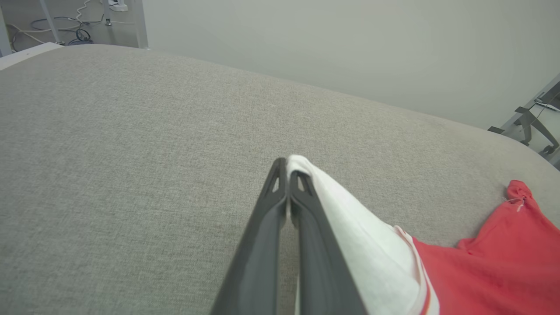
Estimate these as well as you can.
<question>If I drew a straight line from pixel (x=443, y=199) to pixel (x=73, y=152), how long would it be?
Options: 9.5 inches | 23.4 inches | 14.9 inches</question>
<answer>14.9 inches</answer>
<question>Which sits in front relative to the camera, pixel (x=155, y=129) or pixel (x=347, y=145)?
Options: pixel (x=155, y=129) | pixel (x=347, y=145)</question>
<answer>pixel (x=155, y=129)</answer>
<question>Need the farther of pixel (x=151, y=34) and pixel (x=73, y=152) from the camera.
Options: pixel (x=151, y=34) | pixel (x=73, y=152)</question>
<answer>pixel (x=151, y=34)</answer>
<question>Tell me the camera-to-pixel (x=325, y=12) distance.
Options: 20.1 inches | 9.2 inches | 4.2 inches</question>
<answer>20.1 inches</answer>
